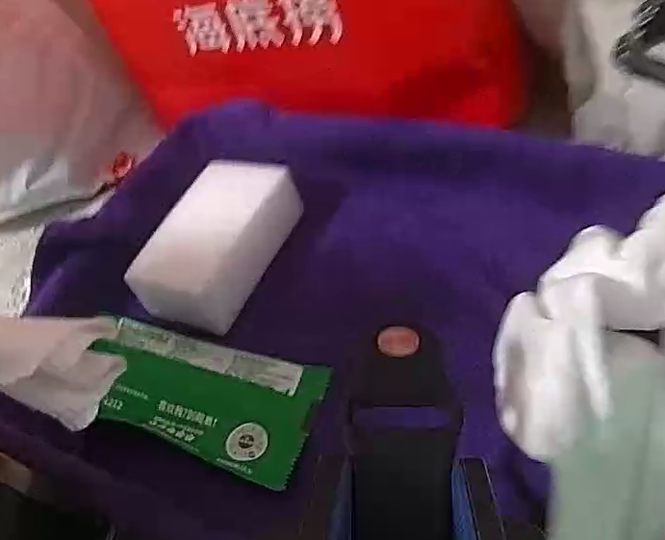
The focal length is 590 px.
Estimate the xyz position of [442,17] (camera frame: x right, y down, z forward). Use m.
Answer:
(0.043, -0.107, 0.231)

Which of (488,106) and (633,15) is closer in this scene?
(633,15)

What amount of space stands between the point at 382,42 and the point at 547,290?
0.138m

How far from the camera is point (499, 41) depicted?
244mm

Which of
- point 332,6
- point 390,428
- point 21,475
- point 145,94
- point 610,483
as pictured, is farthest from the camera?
point 145,94

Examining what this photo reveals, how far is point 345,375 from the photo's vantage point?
23.2cm

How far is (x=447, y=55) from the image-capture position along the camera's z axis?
0.245m

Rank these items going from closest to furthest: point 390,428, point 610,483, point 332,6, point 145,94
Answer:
point 390,428
point 610,483
point 332,6
point 145,94

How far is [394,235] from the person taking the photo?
0.272 meters

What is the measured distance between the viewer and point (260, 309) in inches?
10.49

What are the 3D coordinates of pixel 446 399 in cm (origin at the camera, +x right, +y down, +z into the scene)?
(2.4, 2.7, 12.1)

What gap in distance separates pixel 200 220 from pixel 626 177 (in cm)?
19.0

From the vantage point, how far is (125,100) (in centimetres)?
37.3

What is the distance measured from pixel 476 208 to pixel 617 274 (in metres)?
0.096

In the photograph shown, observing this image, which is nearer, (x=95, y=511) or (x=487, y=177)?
(x=95, y=511)

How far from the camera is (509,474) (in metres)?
0.184

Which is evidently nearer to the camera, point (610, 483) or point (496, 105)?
point (610, 483)

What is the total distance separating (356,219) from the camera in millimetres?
285

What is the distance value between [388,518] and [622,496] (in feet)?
0.278

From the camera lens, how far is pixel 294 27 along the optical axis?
0.261m

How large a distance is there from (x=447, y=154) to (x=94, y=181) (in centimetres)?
23.5

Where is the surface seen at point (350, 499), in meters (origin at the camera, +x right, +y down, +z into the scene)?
(0.003, 0.045, 0.110)

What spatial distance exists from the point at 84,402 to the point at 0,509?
2.67 inches
